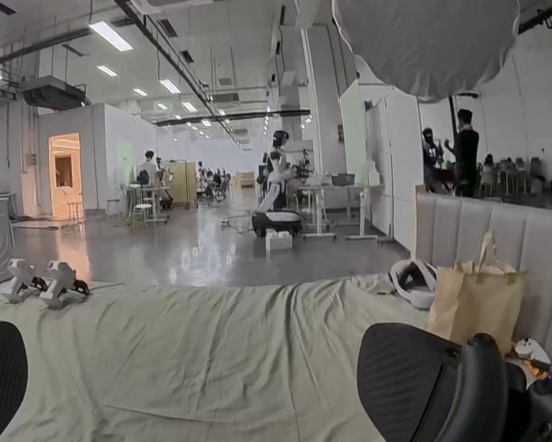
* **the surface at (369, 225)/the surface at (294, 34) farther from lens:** the surface at (294, 34)
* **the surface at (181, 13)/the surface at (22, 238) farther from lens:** the surface at (181, 13)
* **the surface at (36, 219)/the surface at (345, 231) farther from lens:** the surface at (36, 219)
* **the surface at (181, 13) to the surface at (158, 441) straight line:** 25.6 feet
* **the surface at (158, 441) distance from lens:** 1.4 feet
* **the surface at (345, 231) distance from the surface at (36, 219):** 22.4 feet
